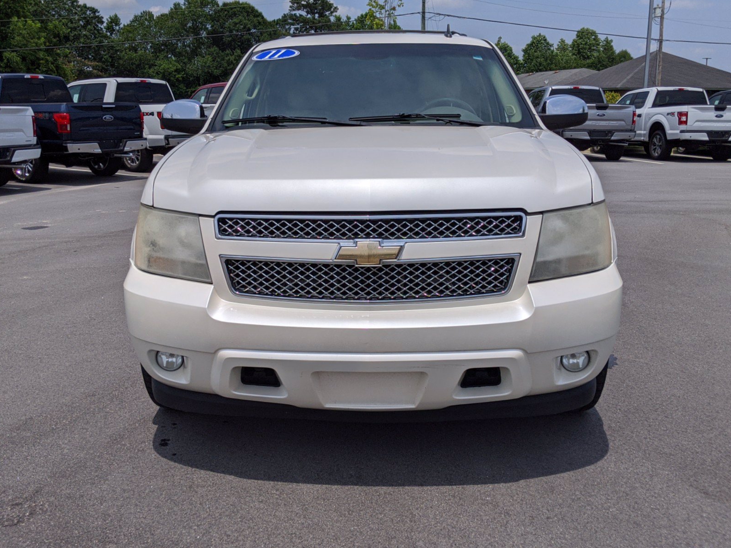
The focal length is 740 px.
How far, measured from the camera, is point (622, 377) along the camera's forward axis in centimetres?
391

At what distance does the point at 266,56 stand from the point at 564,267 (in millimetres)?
2469

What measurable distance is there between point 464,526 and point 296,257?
3.60ft

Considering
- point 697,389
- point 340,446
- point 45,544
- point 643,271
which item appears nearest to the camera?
point 45,544

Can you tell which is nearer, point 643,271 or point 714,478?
point 714,478

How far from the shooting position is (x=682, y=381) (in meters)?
3.86

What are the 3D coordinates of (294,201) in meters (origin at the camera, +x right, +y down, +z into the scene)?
(-0.25, -0.25, 2.59)

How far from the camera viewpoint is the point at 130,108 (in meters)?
14.6

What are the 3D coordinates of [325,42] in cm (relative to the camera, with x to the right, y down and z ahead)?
(-24, -139, 444)

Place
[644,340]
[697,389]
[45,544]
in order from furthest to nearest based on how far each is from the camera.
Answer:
1. [644,340]
2. [697,389]
3. [45,544]

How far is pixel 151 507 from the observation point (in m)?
2.67

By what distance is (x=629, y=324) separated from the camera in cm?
487

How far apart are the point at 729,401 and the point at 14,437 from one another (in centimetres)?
334

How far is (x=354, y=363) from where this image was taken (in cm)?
257

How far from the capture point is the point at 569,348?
269 centimetres

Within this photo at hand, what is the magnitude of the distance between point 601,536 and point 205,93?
17.9 metres

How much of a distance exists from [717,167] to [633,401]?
604 inches

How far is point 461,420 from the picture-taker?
2.96m

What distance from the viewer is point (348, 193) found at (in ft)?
8.47

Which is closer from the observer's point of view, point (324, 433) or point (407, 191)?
point (407, 191)

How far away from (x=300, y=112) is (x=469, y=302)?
1.80m

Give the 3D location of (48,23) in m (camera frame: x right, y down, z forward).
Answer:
(-27.42, -21.63, 63.88)
